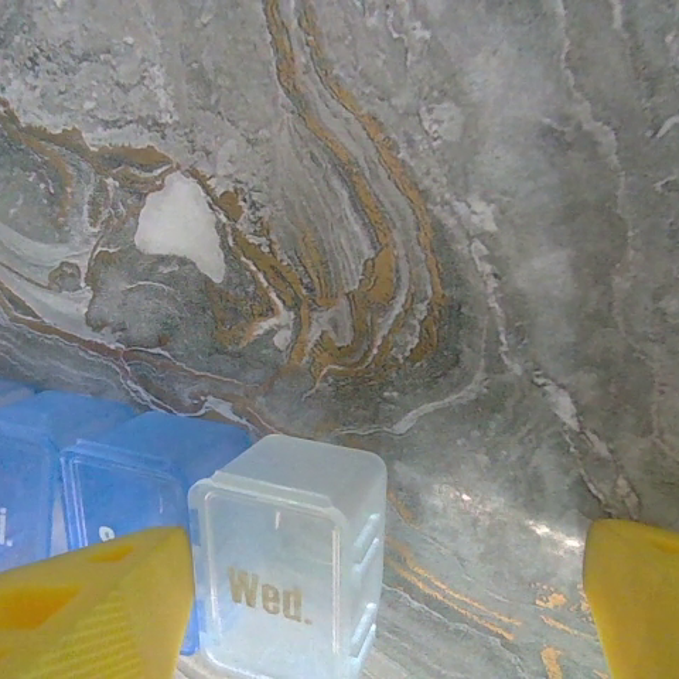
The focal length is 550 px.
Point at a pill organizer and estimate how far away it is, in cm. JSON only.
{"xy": [289, 519], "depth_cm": 8.5}
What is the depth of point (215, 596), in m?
0.093
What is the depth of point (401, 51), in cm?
8.5
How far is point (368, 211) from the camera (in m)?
0.093
